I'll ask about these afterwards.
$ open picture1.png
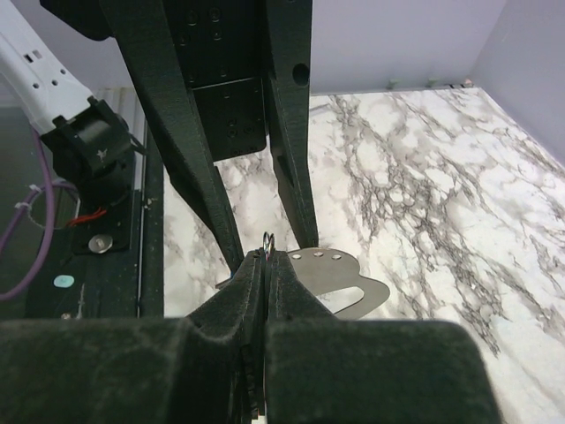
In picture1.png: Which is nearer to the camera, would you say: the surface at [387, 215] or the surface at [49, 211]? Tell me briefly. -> Looks like the surface at [49, 211].
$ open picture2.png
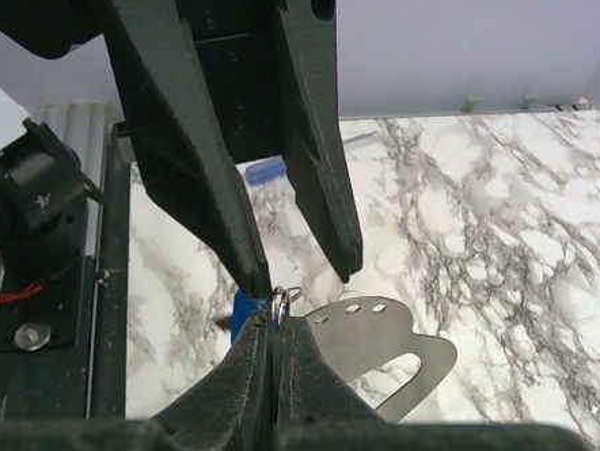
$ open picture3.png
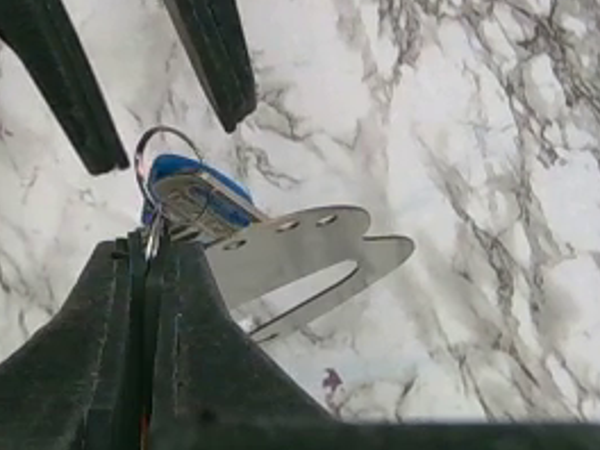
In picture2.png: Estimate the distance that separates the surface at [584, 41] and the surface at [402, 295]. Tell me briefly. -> Looks like 0.562 m.
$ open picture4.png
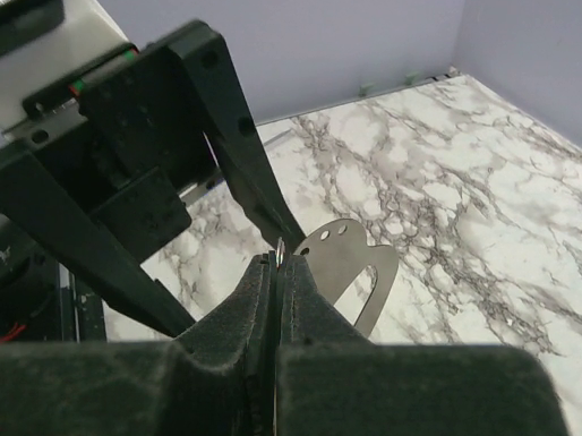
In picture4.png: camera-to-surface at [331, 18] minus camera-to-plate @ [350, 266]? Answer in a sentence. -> The gap is 0.558 m.
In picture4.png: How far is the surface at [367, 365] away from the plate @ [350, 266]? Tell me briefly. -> About 0.141 m apart.
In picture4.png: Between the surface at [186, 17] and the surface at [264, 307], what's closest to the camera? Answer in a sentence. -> The surface at [264, 307] is closer to the camera.
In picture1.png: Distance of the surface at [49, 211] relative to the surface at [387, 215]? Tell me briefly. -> Roughly 0.441 m in a straight line.
